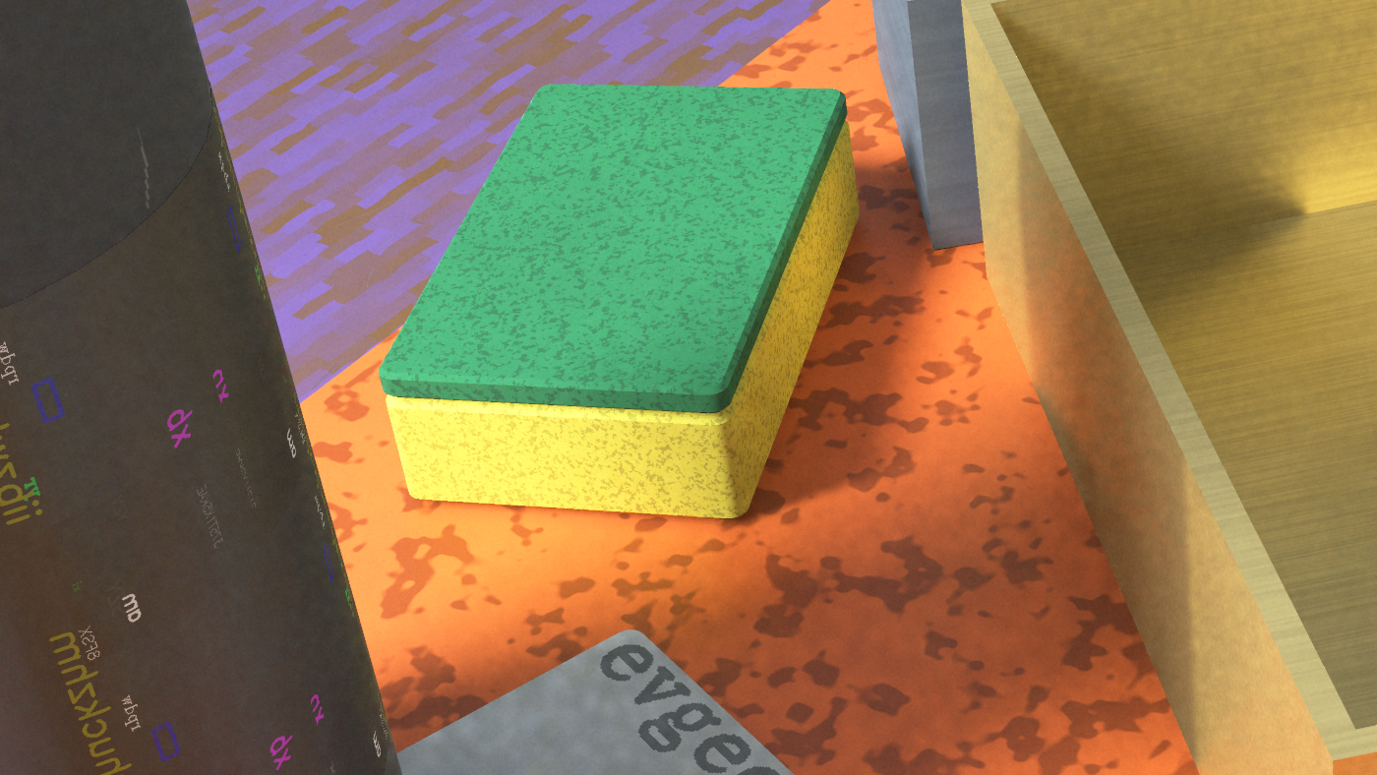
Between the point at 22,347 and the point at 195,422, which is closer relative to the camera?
the point at 22,347

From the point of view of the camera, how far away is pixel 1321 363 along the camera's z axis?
54.0 cm

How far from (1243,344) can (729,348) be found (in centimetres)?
10.5

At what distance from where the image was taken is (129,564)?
36.5cm

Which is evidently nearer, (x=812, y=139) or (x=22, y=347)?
(x=22, y=347)

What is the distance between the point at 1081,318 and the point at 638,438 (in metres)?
0.089

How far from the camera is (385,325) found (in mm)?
1843

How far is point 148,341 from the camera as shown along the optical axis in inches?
13.96

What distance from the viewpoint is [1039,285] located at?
522 mm

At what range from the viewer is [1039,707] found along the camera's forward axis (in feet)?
1.573

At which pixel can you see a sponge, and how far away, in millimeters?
(628, 301), 538 millimeters

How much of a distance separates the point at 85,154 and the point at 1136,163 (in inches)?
11.16

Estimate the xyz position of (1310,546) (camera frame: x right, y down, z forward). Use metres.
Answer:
(0.111, 0.028, 0.498)

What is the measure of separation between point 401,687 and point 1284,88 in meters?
0.215

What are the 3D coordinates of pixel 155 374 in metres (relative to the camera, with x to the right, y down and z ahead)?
(-0.068, -0.002, 0.357)

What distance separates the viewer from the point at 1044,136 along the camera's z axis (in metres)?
0.501

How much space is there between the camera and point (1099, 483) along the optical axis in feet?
1.643

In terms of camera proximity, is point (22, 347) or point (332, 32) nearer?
point (22, 347)
